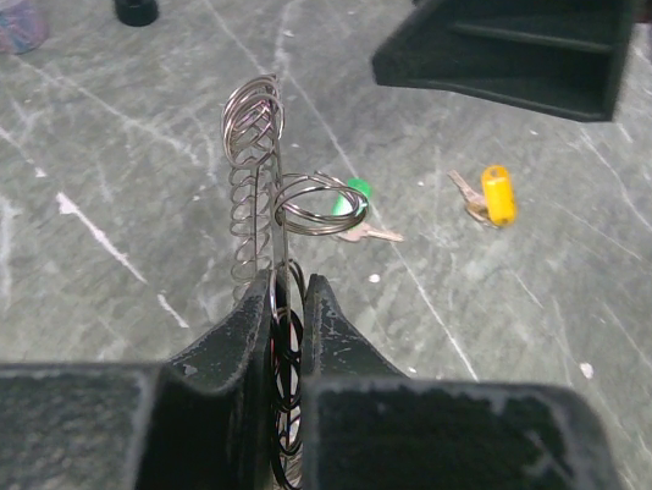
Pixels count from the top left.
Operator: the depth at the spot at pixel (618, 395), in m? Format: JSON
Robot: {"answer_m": 0.330}
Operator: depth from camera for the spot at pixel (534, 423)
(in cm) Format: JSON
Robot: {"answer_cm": 3.4}
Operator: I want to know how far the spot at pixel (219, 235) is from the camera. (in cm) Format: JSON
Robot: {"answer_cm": 34.5}
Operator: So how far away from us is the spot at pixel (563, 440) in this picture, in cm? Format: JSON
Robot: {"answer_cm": 3.3}
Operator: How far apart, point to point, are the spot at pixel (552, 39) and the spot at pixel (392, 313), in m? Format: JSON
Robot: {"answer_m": 0.229}
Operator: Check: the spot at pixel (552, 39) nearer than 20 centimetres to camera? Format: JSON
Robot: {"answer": true}
